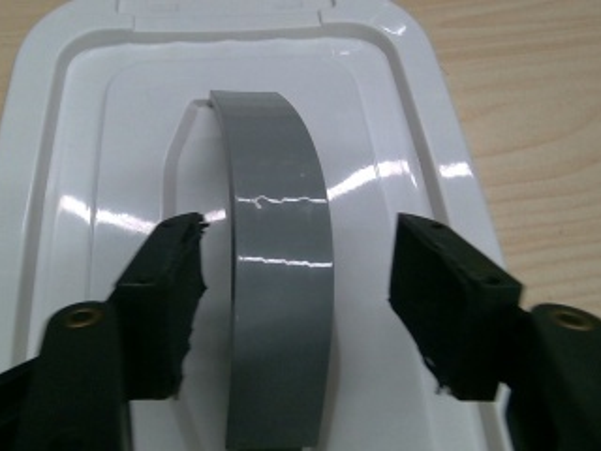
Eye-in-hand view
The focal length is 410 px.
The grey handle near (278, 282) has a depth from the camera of 9.7 cm.
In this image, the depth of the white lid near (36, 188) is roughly 13.7 cm.
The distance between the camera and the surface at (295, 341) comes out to 9.7 cm.
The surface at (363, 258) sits 14.6 cm from the camera.
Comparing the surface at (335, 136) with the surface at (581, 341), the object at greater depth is the surface at (335, 136).
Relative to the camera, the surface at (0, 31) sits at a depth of 16.7 cm.
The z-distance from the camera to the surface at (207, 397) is 12.5 cm.
